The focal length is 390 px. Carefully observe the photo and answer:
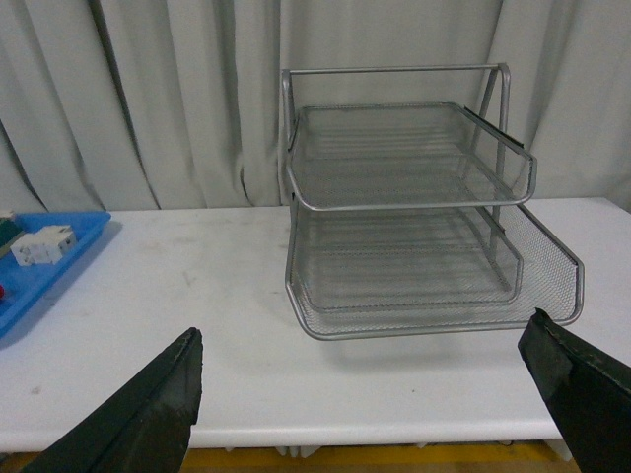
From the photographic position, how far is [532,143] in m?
0.680

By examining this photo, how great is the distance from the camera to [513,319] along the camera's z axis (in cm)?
33.7

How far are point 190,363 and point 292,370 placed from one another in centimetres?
35.3

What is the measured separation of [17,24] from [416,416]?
28.89 inches

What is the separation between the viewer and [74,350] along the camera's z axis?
45.6 cm

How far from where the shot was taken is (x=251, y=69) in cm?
58.8

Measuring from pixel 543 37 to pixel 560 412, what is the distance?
68.2 centimetres

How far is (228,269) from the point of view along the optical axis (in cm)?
58.7

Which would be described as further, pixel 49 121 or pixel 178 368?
pixel 49 121

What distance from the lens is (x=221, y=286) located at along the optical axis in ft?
1.814

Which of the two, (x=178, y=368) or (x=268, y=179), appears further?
(x=268, y=179)

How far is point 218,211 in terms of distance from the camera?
29.42 inches

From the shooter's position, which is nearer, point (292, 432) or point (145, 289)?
point (292, 432)

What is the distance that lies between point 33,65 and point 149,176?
0.754 feet

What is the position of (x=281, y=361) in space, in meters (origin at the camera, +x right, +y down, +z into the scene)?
(-0.039, 0.133, 0.436)

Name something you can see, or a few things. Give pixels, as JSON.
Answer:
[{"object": "silver wire rack", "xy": [413, 226]}]

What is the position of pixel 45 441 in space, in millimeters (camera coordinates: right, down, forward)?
(-254, 189, 365)

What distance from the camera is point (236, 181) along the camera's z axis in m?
0.713
